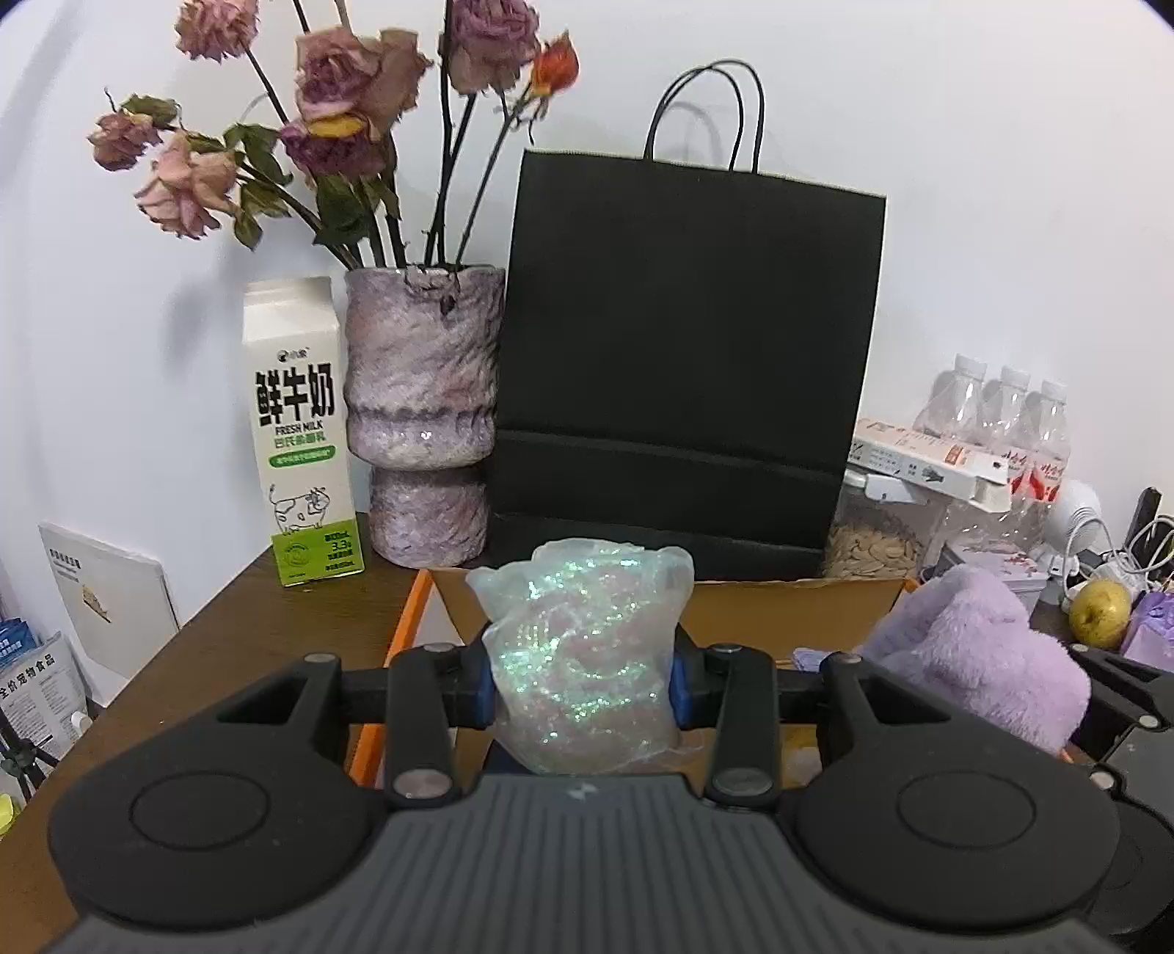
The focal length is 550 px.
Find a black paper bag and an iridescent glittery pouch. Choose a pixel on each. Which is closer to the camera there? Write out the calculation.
Black paper bag: at (687, 329), depth ~ 35.0 cm
Iridescent glittery pouch: at (585, 617), depth ~ 11.1 cm
Depths: 11.1 < 35.0
Closer: iridescent glittery pouch
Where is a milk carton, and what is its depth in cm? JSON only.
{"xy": [291, 326], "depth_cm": 33.4}
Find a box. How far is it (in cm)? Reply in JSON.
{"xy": [952, 468], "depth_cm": 33.5}
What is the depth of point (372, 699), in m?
0.092
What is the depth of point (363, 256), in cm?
36.4
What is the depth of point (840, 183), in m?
0.386
